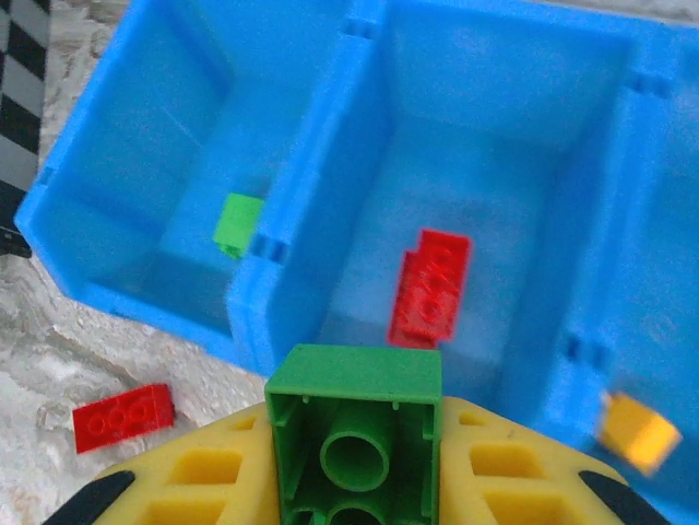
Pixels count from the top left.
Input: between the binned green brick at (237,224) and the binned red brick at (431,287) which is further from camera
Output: The binned green brick, I'd say.
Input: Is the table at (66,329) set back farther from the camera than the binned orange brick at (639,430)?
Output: Yes
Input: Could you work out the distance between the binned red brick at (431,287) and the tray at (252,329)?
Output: I'd say 0.109 m.
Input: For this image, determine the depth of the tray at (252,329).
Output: About 0.220 m from the camera.
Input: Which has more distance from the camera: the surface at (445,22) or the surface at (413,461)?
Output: Probably the surface at (445,22).
